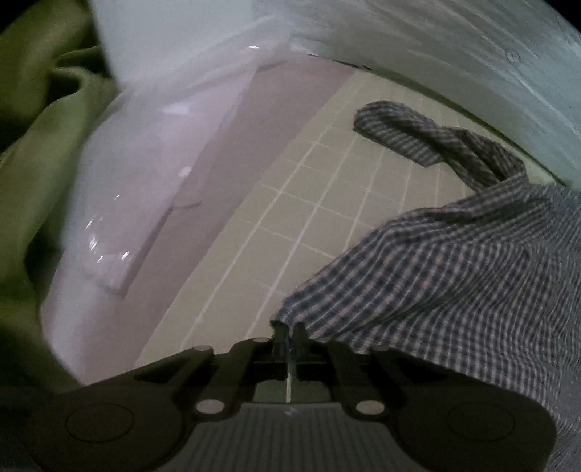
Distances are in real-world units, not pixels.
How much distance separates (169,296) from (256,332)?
7.8 centimetres

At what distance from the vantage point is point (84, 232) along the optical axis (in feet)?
0.765

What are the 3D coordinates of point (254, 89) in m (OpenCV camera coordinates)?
(-0.044, -0.285, 0.385)

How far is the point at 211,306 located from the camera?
20.2 centimetres

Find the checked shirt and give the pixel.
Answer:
(453,275)

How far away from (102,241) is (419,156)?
0.379 meters

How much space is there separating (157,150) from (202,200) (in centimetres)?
11.0

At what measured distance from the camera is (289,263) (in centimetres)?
22.1

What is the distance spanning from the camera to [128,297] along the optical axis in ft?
0.671

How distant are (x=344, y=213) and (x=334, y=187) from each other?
1.35 inches

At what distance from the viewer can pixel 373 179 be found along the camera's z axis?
27.4 centimetres

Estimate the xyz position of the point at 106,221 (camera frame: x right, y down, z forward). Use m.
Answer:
(-0.182, -0.040, 0.238)

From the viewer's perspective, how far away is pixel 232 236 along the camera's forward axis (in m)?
0.235

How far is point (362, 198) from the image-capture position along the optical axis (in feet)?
0.851

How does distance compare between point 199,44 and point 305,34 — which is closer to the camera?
point 199,44

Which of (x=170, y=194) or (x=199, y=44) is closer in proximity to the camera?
(x=170, y=194)

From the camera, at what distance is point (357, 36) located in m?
0.380
